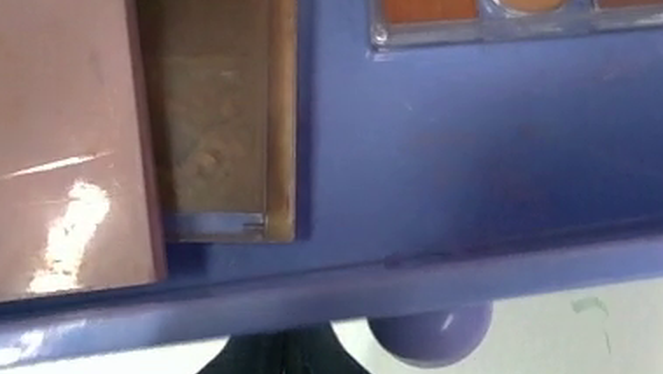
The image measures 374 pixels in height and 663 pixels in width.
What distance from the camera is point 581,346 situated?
0.233 meters

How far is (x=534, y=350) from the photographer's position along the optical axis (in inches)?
9.13

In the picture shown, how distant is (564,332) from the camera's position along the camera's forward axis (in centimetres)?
23.3

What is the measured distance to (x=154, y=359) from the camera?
22.5 cm
